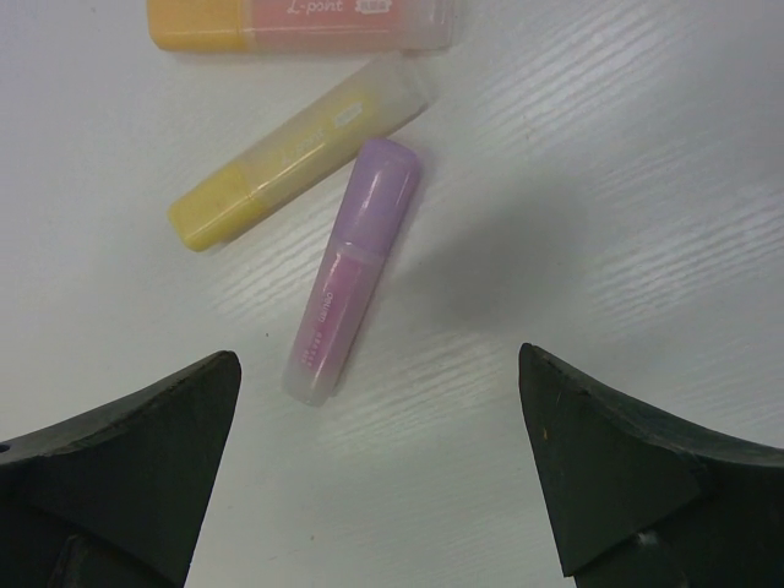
Compute the lateral displacement of the purple cap located at <387, 170> from the center of the fingertips. (in mm)
right 3
Along the approach direction, how far must the gripper still advance to reach the purple cap located at <387, 170>, in mm? Leave out the unit.
68
